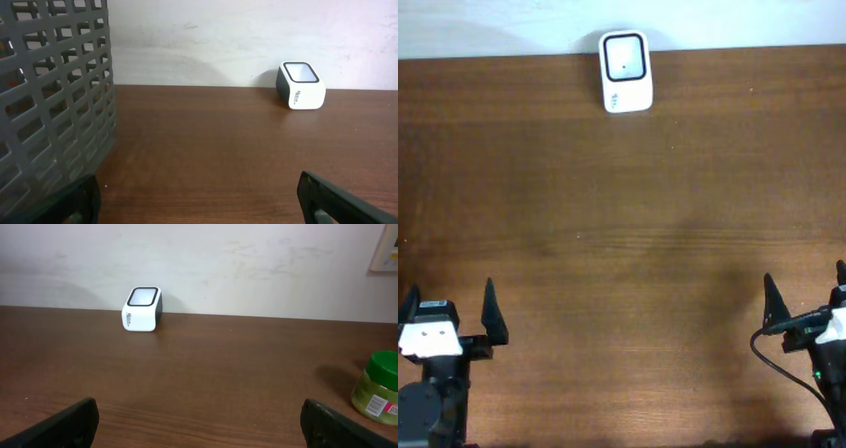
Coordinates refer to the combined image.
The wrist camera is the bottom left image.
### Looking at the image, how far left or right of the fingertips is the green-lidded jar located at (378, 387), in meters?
Right by 0.239 m

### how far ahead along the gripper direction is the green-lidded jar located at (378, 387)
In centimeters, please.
Approx. 14.2 cm

